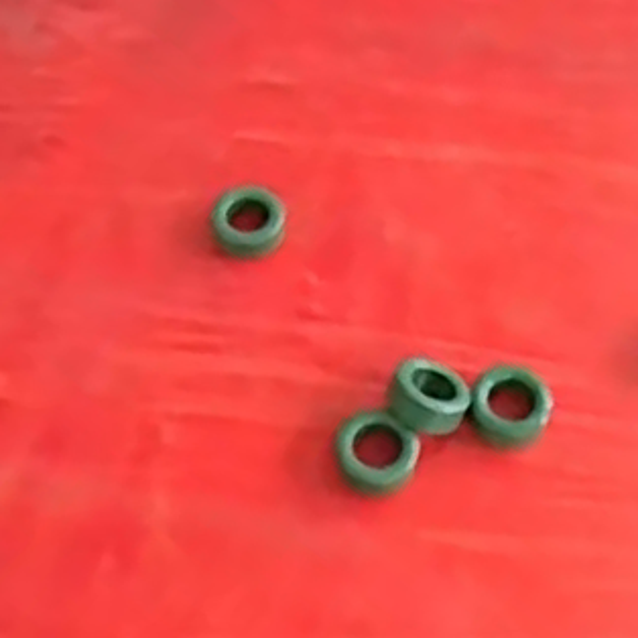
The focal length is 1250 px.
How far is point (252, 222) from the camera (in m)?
0.532
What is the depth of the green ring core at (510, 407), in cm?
48.5
